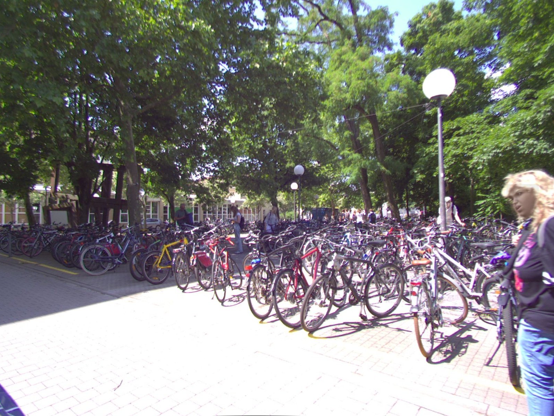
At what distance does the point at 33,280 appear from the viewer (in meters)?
8.02

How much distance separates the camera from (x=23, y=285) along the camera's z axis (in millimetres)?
7354

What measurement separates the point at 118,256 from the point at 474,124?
17.6 meters

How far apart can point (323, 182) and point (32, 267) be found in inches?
1186

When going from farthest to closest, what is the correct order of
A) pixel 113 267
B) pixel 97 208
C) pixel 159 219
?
1. pixel 159 219
2. pixel 97 208
3. pixel 113 267

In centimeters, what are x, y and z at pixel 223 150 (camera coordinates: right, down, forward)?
(-282, -294, 1816)

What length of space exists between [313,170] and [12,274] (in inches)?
1354

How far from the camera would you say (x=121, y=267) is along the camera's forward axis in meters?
8.48

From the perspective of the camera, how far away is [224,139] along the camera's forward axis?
17338 millimetres

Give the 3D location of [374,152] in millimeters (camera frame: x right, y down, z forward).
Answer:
(7592, -4216, 27441)

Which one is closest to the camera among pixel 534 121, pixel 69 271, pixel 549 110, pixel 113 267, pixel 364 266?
pixel 364 266

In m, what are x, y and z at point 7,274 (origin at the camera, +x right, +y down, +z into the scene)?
(-7.11, 1.69, 8.75)

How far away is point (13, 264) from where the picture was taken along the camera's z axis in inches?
413

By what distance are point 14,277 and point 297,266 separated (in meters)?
7.23

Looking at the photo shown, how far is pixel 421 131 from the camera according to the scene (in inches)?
958

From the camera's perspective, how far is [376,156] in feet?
90.7

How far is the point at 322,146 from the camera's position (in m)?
29.2

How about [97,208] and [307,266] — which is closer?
[307,266]

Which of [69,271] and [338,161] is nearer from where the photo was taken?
[69,271]

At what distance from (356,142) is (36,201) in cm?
3251

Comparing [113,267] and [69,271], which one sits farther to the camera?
[69,271]

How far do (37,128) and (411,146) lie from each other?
73.5ft

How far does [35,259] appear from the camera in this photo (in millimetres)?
11594
